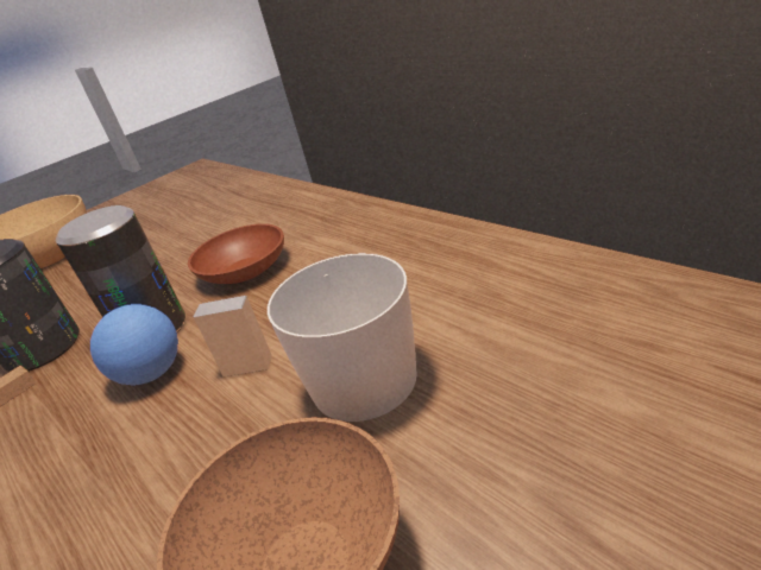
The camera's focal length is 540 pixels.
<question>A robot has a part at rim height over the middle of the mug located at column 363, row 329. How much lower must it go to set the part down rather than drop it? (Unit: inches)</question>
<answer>~2.9 in</answer>
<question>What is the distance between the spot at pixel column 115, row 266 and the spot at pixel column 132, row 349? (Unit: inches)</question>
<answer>~3.2 in</answer>
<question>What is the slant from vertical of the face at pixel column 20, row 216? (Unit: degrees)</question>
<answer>~8 degrees</answer>
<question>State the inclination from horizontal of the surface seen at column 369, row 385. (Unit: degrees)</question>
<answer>~84 degrees</answer>
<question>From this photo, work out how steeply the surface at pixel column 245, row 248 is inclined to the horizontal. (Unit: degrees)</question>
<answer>~36 degrees</answer>
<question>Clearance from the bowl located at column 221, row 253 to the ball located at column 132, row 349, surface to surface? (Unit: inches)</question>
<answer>~3.0 in</answer>
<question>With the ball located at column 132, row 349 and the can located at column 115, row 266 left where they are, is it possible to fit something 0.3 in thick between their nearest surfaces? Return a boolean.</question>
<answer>false</answer>
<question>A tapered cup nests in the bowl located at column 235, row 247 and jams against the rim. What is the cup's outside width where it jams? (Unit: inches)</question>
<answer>~3.9 in</answer>
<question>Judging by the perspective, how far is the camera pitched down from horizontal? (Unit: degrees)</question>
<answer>~32 degrees</answer>
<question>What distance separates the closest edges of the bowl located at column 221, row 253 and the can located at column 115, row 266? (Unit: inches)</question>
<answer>~1.1 in</answer>
